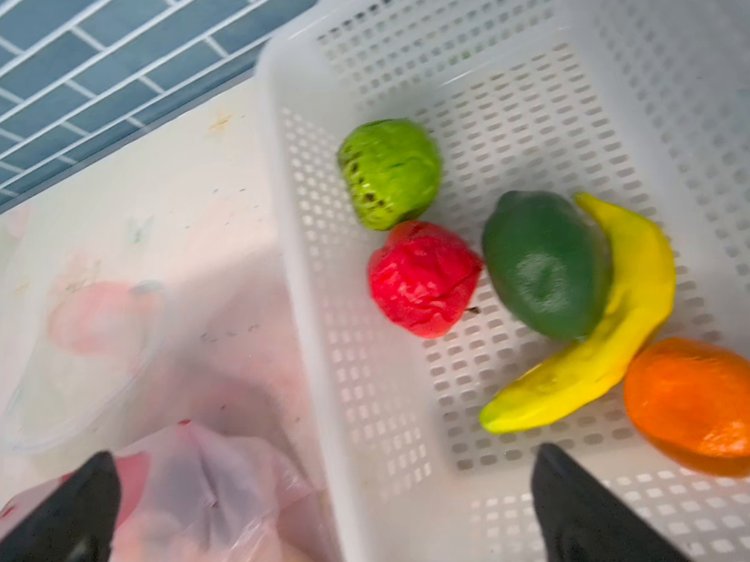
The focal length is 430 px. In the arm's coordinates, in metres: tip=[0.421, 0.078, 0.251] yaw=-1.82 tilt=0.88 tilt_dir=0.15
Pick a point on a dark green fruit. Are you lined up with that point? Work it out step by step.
Dark green fruit: at (546, 265)
Where the gripper would land if lowered straight down: (457, 407)
Offset right in the image ≈ 0.063 m
Offset up in the image ≈ 0.075 m
Image right, in the arm's axes = (cos(yaw), sin(yaw)) = (cos(-1.82), sin(-1.82)) = (-0.247, -0.969)
Image up, in the arm's axes = (-sin(yaw), cos(yaw)) = (0.969, -0.247)
Move = offset right × image right + offset up × image up = 0.063 × (-0.247, -0.969) + 0.075 × (0.969, -0.247) = (0.057, -0.080) m
Goal = tip + move = (0.421, 0.078) + (0.057, -0.080) = (0.478, -0.002) m
Length of the move = √(0.057² + (-0.080)²) = 0.098 m
Lined up (within 0.02 m)? 0.098 ≥ 0.02, so no
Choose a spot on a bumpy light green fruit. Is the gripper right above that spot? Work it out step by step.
Bumpy light green fruit: at (390, 173)
Where the gripper would land if lowered straight down: (457, 407)
Offset right in the image ≈ -0.021 m
Offset up in the image ≈ 0.139 m
Image right, in the arm's axes = (cos(yaw), sin(yaw)) = (cos(-1.82), sin(-1.82)) = (-0.247, -0.969)
Image up, in the arm's axes = (-sin(yaw), cos(yaw)) = (0.969, -0.247)
Move = offset right × image right + offset up × image up = -0.021 × (-0.247, -0.969) + 0.139 × (0.969, -0.247) = (0.140, -0.014) m
Goal = tip + move = (0.421, 0.078) + (0.140, -0.014) = (0.561, 0.064) m
Length of the move = √(0.140² + (-0.014)²) = 0.141 m
Lined up (within 0.02 m)? 0.141 ≥ 0.02, so no
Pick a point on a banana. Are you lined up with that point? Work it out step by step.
Banana: at (609, 329)
Where the gripper would land if lowered straight down: (457, 407)
Offset right in the image ≈ 0.092 m
Offset up in the image ≈ 0.044 m
Image right, in the arm's axes = (cos(yaw), sin(yaw)) = (cos(-1.82), sin(-1.82)) = (-0.247, -0.969)
Image up, in the arm's axes = (-sin(yaw), cos(yaw)) = (0.969, -0.247)
Move = offset right × image right + offset up × image up = 0.092 × (-0.247, -0.969) + 0.044 × (0.969, -0.247) = (0.020, -0.100) m
Goal = tip + move = (0.421, 0.078) + (0.020, -0.100) = (0.441, -0.022) m
Length of the move = √(0.020² + (-0.100)²) = 0.102 m
Lined up (within 0.02 m)? 0.102 ≥ 0.02, so no
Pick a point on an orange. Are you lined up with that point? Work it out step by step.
Orange: at (700, 407)
Where the gripper would land if lowered straight down: (457, 407)
Offset right in the image ≈ 0.121 m
Offset up in the image ≈ 0.006 m
Image right, in the arm's axes = (cos(yaw), sin(yaw)) = (cos(-1.82), sin(-1.82)) = (-0.247, -0.969)
Image up, in the arm's axes = (-sin(yaw), cos(yaw)) = (0.969, -0.247)
Move = offset right × image right + offset up × image up = 0.121 × (-0.247, -0.969) + 0.006 × (0.969, -0.247) = (-0.024, -0.119) m
Goal = tip + move = (0.421, 0.078) + (-0.024, -0.119) = (0.397, -0.041) m
Length of the move = √((-0.024)² + (-0.119)²) = 0.121 m
Lined up (within 0.02 m)? 0.121 ≥ 0.02, so no
